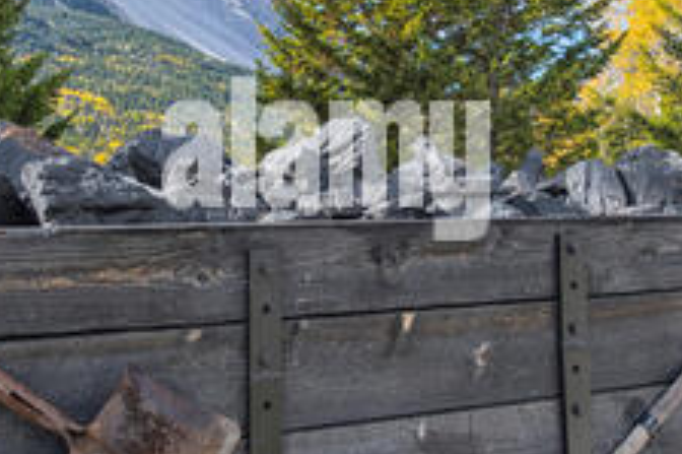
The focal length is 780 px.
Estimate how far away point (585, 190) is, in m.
2.719
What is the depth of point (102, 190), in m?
1.902
